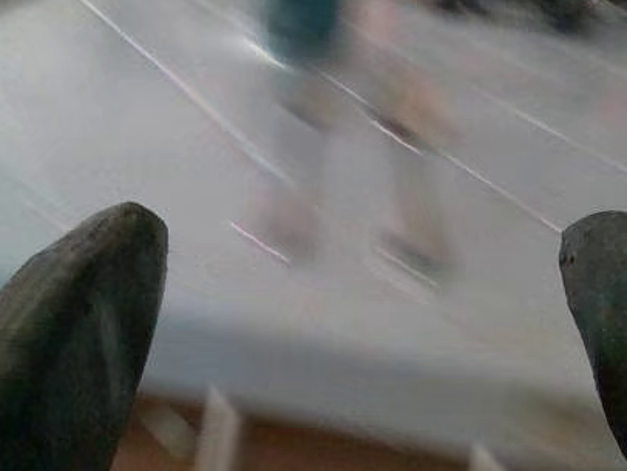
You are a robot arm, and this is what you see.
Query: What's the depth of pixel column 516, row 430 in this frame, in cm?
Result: Pixel column 516, row 430 sits about 23.6 centimetres away.
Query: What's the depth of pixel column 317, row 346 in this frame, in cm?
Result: Pixel column 317, row 346 sits about 22.7 centimetres away.
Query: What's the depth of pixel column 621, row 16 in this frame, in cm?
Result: Pixel column 621, row 16 sits about 81.9 centimetres away.
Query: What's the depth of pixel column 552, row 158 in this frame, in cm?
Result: Pixel column 552, row 158 sits about 37.6 centimetres away.
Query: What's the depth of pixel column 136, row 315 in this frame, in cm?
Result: Pixel column 136, row 315 sits about 8.9 centimetres away.
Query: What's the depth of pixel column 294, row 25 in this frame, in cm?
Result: Pixel column 294, row 25 sits about 43.6 centimetres away.
